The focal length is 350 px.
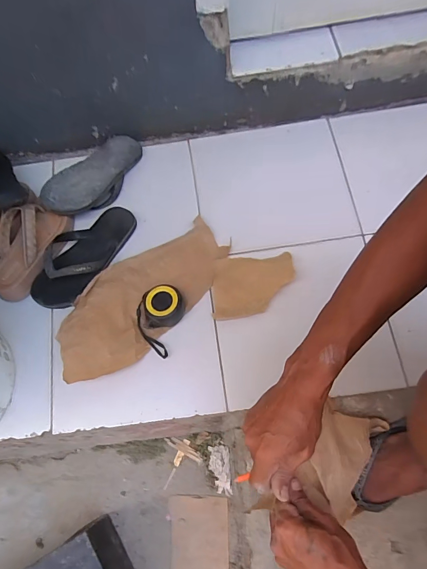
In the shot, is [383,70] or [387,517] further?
[383,70]

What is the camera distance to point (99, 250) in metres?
0.708

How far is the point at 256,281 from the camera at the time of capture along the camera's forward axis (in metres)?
0.662

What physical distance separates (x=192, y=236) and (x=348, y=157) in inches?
16.05

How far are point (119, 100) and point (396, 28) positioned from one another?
0.564 metres

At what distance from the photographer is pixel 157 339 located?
62.6cm

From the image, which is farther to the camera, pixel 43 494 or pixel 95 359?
pixel 43 494

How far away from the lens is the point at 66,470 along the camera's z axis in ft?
2.222

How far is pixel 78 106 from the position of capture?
779mm

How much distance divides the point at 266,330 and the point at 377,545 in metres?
0.414

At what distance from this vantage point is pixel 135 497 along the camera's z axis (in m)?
0.651

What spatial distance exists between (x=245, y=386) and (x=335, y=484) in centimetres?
21.6

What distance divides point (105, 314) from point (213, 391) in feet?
0.766

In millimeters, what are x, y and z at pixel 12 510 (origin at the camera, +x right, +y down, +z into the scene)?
(-428, 486, 640)

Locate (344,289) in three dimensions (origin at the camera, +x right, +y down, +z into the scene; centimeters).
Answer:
(14.8, 1.7, 41.3)

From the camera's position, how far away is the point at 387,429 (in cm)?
53.6

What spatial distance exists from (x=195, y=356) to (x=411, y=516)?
1.492ft

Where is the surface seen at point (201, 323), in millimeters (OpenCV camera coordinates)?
(-22, 86, 633)

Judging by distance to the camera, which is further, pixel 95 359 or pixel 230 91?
pixel 230 91

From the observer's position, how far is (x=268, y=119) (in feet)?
2.813

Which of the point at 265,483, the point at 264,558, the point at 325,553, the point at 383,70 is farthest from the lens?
the point at 383,70

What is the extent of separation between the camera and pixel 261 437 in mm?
375

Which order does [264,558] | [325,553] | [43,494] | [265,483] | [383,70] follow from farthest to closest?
[383,70] > [43,494] > [264,558] > [265,483] > [325,553]
